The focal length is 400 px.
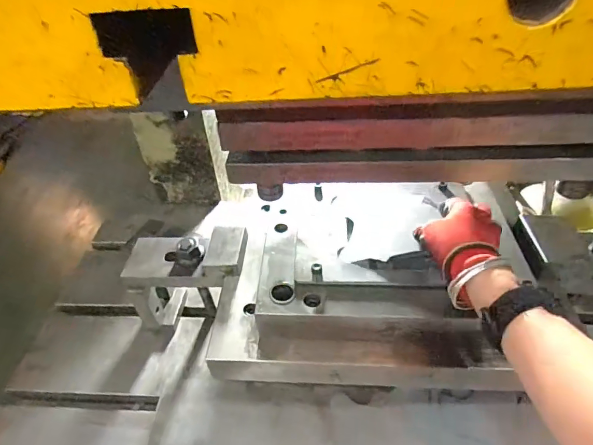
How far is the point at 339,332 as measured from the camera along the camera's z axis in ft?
1.54

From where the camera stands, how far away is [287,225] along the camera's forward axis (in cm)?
55.4

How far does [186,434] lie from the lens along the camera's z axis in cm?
54.1

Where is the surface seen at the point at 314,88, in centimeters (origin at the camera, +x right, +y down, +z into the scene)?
(0.8, -5.7, 17.3)

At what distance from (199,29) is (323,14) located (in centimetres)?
4.9

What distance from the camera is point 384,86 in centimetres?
17.2

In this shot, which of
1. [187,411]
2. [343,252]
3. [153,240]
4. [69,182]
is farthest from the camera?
[69,182]

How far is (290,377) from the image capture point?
1.637 feet

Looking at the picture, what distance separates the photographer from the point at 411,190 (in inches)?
22.96

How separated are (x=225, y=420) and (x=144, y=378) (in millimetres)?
153

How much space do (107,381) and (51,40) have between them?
582mm

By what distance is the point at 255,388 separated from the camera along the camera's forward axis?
0.59 m

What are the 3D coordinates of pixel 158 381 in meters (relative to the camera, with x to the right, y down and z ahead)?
(-0.211, 0.242, 0.605)

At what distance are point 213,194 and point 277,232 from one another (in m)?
0.42

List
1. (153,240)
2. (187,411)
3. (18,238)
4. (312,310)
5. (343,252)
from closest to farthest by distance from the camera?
1. (312,310)
2. (343,252)
3. (187,411)
4. (153,240)
5. (18,238)

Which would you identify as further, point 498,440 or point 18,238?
point 18,238

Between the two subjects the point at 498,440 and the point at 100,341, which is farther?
the point at 100,341

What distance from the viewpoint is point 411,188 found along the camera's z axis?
23.00 inches

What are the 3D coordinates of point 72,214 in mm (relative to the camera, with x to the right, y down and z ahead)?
(-1362, -45, 2394)

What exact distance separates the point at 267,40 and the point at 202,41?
26mm

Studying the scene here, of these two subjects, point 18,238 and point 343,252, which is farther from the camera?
point 18,238

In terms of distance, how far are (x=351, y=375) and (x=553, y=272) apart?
29.7 centimetres

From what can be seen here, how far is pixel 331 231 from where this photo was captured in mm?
538
